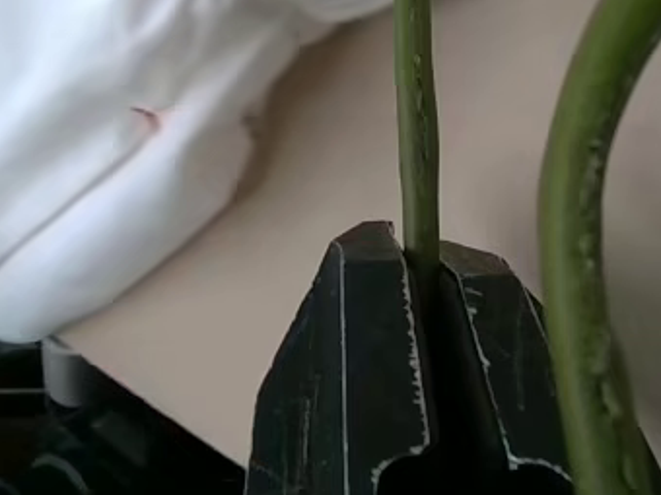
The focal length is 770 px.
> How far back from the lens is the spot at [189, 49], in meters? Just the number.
0.160
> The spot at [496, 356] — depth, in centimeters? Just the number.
6.5
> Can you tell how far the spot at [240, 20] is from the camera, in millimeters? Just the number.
157
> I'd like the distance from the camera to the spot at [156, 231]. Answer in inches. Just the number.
7.6
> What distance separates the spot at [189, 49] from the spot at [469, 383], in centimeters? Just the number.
11.6
